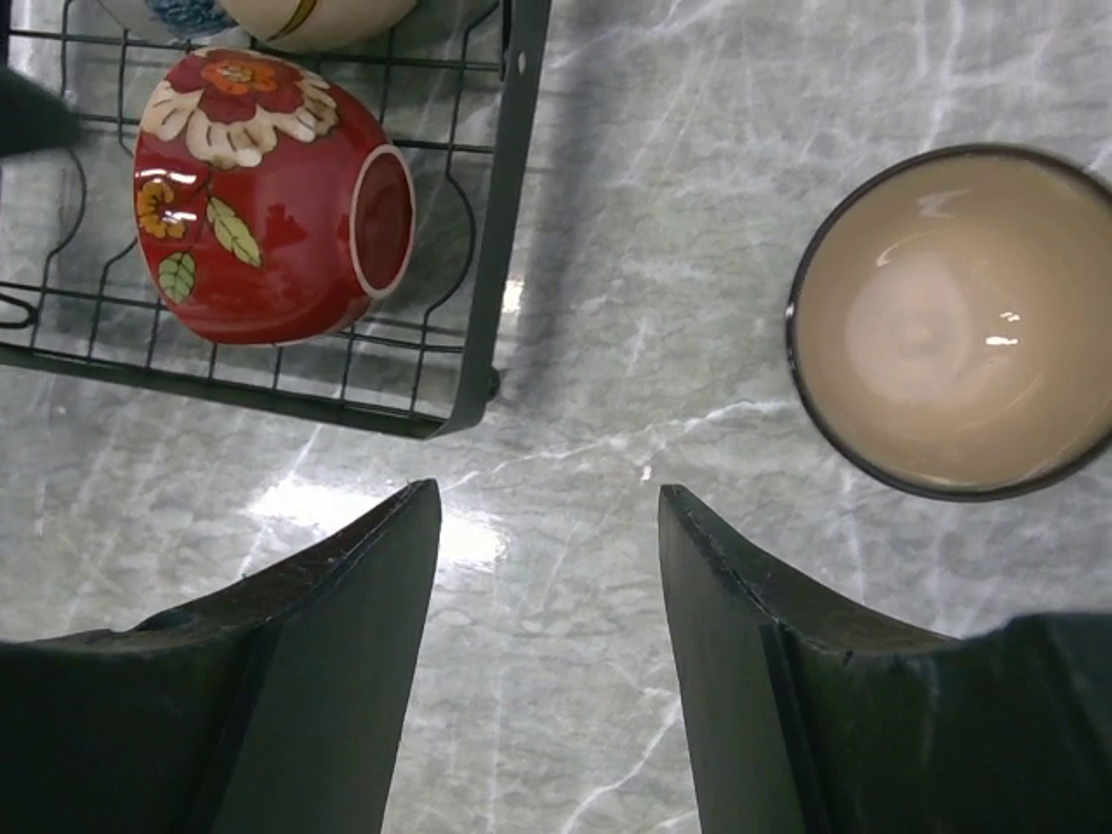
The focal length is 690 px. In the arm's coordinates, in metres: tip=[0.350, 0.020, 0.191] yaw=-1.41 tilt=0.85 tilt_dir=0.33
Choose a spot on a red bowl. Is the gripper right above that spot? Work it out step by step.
Red bowl: pixel (275, 190)
Where the gripper would land: (634, 438)
Gap right in the image ≈ -0.110 m
Gap up in the image ≈ 0.091 m
Image right, in the arm's axes = (cos(yaw), sin(yaw)) = (cos(-1.41), sin(-1.41)) = (0.160, -0.987)
Image up, in the arm's axes = (-sin(yaw), cos(yaw)) = (0.987, 0.160)
Move = gap right × image right + gap up × image up = -0.110 × (0.160, -0.987) + 0.091 × (0.987, 0.160) = (0.072, 0.123) m
Target = tip + move = (0.350, 0.020) + (0.072, 0.123) = (0.422, 0.143) m
Distance to move = √(0.072² + 0.123²) = 0.143 m
Lined up (within 0.02 m)? 0.143 ≥ 0.02, so no
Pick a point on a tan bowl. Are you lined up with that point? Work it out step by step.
Tan bowl: pixel (951, 303)
Where the gripper would land: (634, 438)
Gap right in the image ≈ 0.138 m
Gap up in the image ≈ 0.062 m
Image right, in the arm's axes = (cos(yaw), sin(yaw)) = (cos(-1.41), sin(-1.41)) = (0.160, -0.987)
Image up, in the arm's axes = (-sin(yaw), cos(yaw)) = (0.987, 0.160)
Move = gap right × image right + gap up × image up = 0.138 × (0.160, -0.987) + 0.062 × (0.987, 0.160) = (0.083, -0.126) m
Target = tip + move = (0.350, 0.020) + (0.083, -0.126) = (0.433, -0.106) m
Distance to move = √(0.083² + (-0.126)²) = 0.151 m
Lined up (within 0.02 m)? 0.151 ≥ 0.02, so no
